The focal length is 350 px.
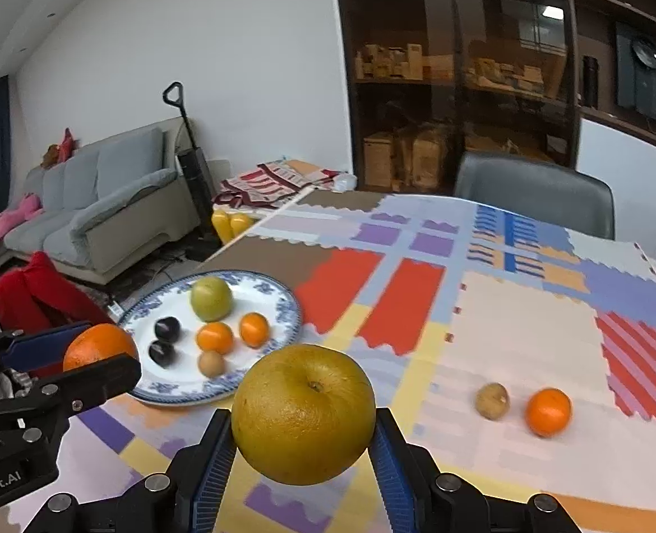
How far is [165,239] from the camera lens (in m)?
2.005

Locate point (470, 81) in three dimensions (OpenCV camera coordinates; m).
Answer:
(0.503, -0.669, 1.024)

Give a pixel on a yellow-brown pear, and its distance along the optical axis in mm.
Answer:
(304, 421), 85 mm

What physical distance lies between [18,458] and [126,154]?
245.9 centimetres

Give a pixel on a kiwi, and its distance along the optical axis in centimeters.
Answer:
(211, 363), 28.3 centimeters

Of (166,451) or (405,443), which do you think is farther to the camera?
(166,451)

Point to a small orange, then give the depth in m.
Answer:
[548,412], 0.204 m

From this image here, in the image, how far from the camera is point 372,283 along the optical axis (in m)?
0.415

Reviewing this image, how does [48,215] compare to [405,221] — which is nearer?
[405,221]

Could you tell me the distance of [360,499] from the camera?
0.190m

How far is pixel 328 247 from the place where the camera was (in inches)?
19.83

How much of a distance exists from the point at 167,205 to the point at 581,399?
2.124 m

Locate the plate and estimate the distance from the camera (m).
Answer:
[280, 302], 0.374 m

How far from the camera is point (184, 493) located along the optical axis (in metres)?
0.062

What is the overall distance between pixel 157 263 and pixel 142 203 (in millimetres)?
481

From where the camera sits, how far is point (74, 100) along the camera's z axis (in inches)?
87.63

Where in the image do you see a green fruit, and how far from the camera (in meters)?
(211, 297), 0.349 meters

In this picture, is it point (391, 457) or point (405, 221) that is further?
point (405, 221)

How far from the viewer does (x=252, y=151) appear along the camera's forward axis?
186.3 cm

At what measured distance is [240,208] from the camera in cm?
136.6

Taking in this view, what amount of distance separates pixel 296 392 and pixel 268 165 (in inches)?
66.92

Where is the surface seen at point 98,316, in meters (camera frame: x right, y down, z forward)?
(-0.376, 0.069, 0.474)

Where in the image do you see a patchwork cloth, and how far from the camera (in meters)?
(510,319), 0.342 meters
